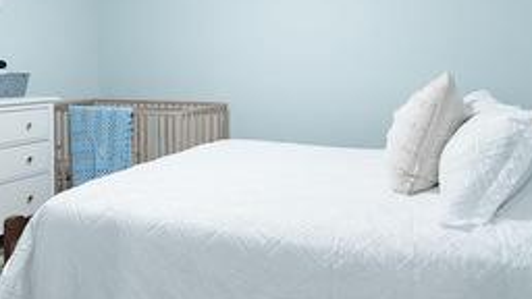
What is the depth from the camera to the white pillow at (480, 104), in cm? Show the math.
Edge pixels: (468, 107), (496, 99)
Actual size across the line of sight: about 12.2 cm
Apparent size = sqrt((496 - 468)^2 + (107 - 99)^2) = 29 px
Focal length: about 460 px
Distance = focal length * actual size / apparent size = 460 * 12.2 / 29 = 193.5 cm
